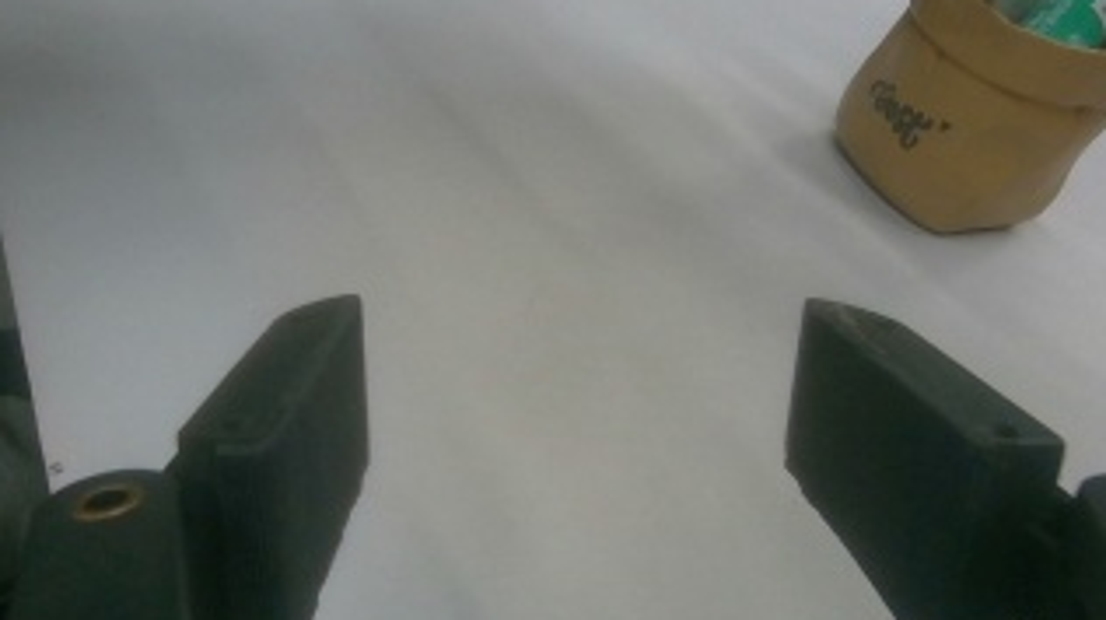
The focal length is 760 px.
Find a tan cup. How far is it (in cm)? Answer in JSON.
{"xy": [978, 103], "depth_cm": 25.0}
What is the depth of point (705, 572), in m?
0.174
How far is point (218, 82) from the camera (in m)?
0.282
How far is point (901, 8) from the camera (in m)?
0.438
